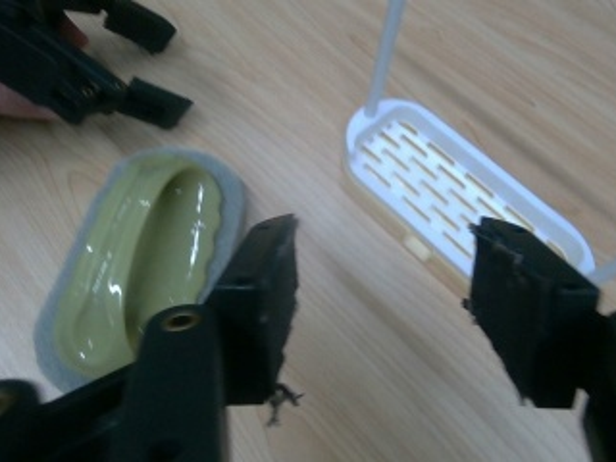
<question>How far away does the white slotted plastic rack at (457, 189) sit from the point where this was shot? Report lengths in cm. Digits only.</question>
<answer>25.1</answer>
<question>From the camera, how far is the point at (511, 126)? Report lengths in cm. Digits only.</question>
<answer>29.4</answer>
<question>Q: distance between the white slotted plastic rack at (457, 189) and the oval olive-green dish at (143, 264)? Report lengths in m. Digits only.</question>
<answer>0.180</answer>
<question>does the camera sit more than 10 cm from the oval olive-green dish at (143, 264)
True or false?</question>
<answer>True.</answer>
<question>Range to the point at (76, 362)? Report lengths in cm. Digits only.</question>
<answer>17.8</answer>
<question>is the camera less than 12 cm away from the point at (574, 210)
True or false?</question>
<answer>False.</answer>
